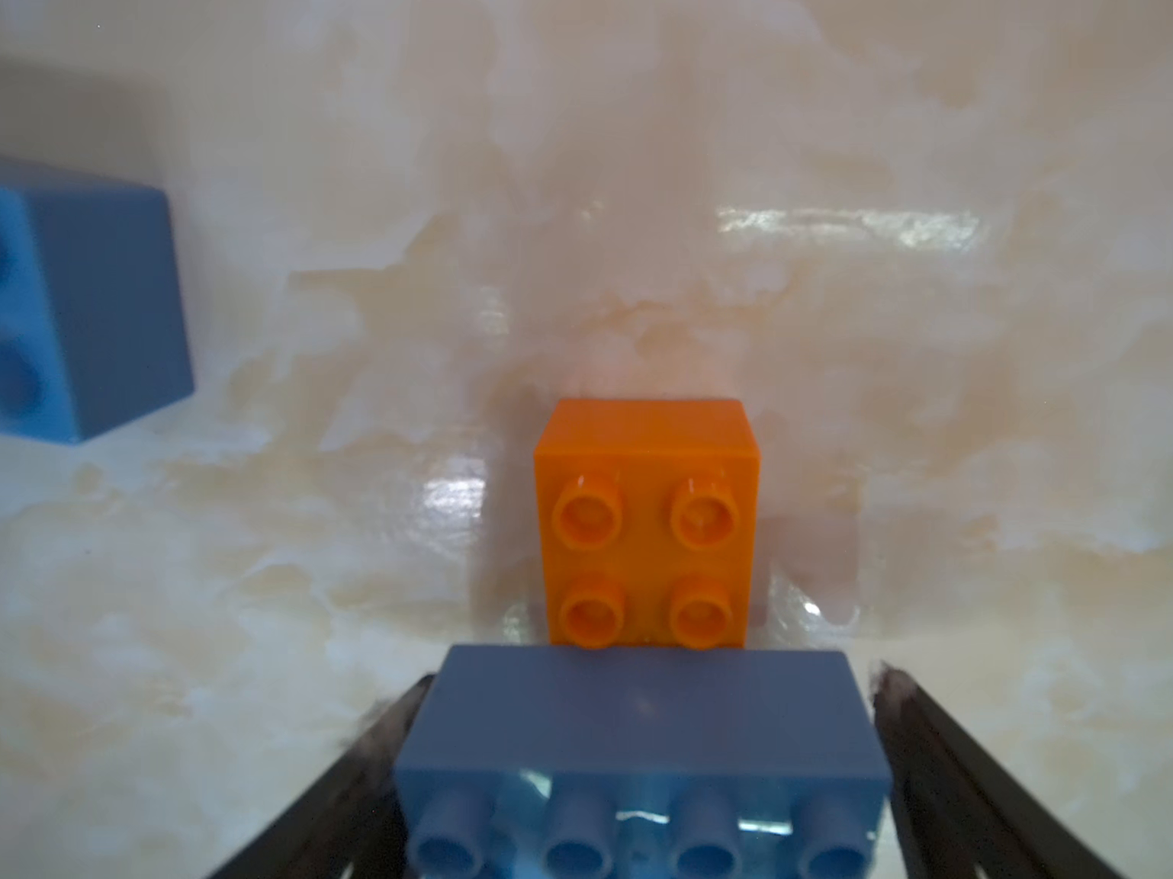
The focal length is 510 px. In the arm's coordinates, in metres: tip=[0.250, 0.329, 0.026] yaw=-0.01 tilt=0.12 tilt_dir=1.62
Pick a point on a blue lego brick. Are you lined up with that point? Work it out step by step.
Blue lego brick: at (56, 354)
Spot straight below the gripper: (653, 651)
Gap right in the image ≈ -0.079 m
Gap up in the image ≈ 0.064 m
Image right, in the arm's axes = (cos(yaw), sin(yaw)) = (cos(-0.01), sin(-0.01)) = (1.000, -0.010)
Image up, in the arm's axes = (-sin(yaw), cos(yaw)) = (0.010, 1.000)
Move = gap right × image right + gap up × image up = -0.079 × (1.000, -0.010) + 0.064 × (0.010, 1.000) = (-0.078, 0.065) m
Goal = tip + move = (0.250, 0.329) + (-0.078, 0.065) = (0.172, 0.394) m
Length of the move = √((-0.078)² + 0.065²) = 0.102 m
Lined up (within 0.02 m)? 0.102 ≥ 0.02, so no
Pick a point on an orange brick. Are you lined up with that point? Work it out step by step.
Orange brick: at (646, 468)
Spot straight below the gripper: (653, 651)
Gap right in the image ≈ -0.001 m
Gap up in the image ≈ 0.050 m
Image right, in the arm's axes = (cos(yaw), sin(yaw)) = (cos(-0.01), sin(-0.01)) = (1.000, -0.010)
Image up, in the arm's axes = (-sin(yaw), cos(yaw)) = (0.010, 1.000)
Move = gap right × image right + gap up × image up = -0.001 × (1.000, -0.010) + 0.050 × (0.010, 1.000) = (-0.001, 0.050) m
Goal = tip + move = (0.250, 0.329) + (-0.001, 0.050) = (0.249, 0.379) m
Length of the move = √((-0.001)² + 0.050²) = 0.050 m
Lined up (within 0.02 m)? 0.050 ≥ 0.02, so no
